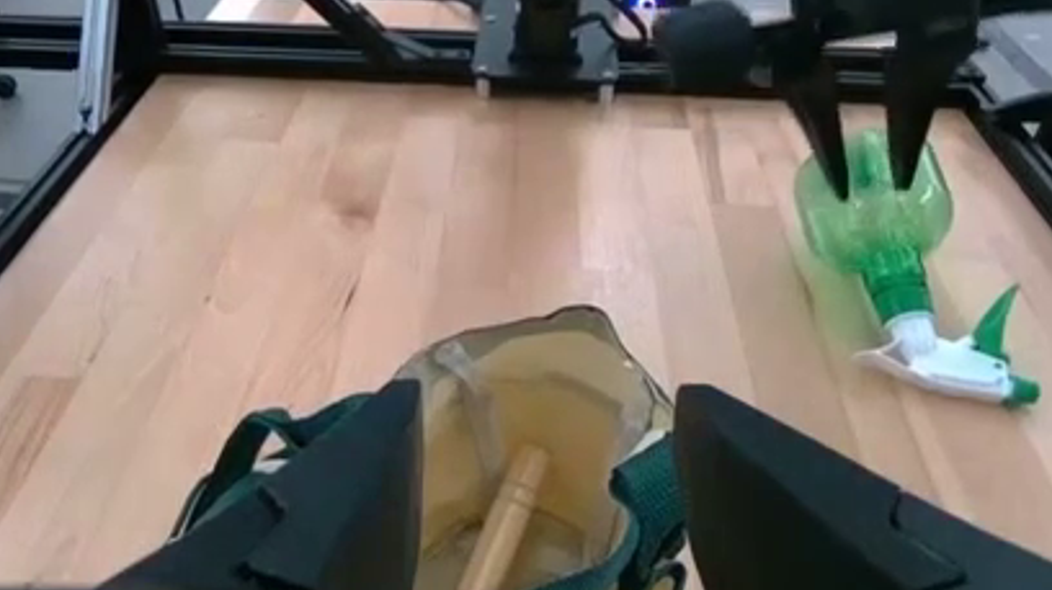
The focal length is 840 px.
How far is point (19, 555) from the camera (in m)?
0.38
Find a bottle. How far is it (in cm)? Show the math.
Pixel: (877, 230)
Endpoints: (854, 138), (969, 398)
Size in the image = √((969 - 854)² + (398 - 138)²) = 284 px
Physical size ≈ 16.0 cm
Distance = focal length · physical size / size in the image = 840 · 16.0 / 284 = 47.3 cm
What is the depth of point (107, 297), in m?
0.51
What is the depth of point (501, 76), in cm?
70.2
